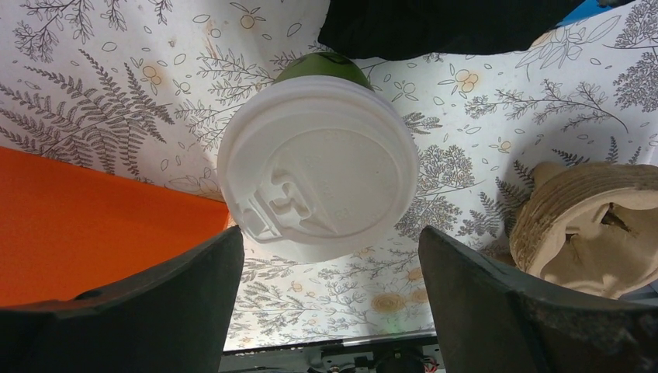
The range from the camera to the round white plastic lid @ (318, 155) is five inches.
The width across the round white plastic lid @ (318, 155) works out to three inches.
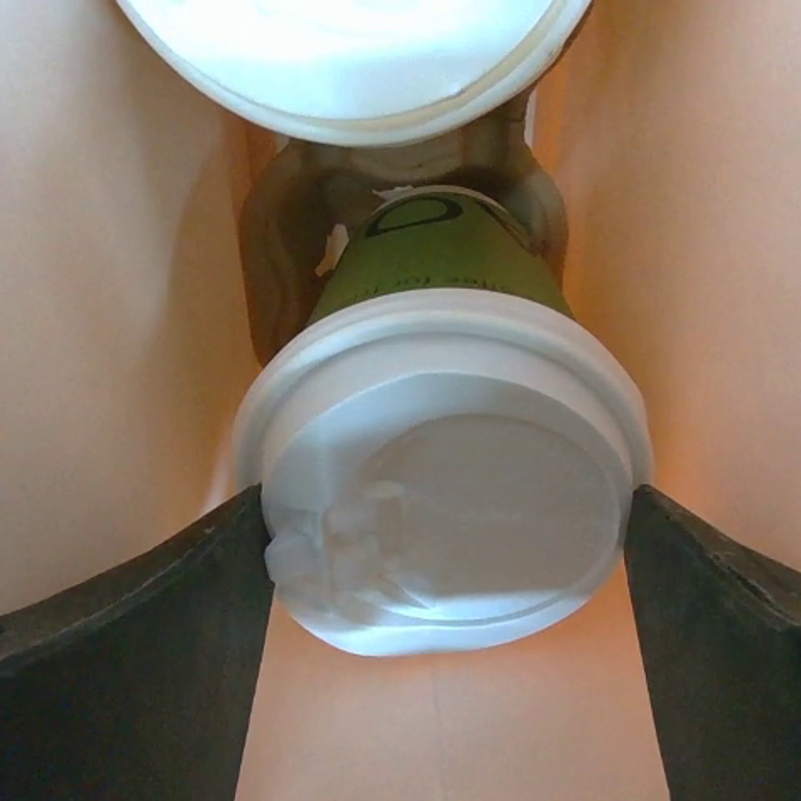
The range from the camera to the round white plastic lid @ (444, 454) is five inches.
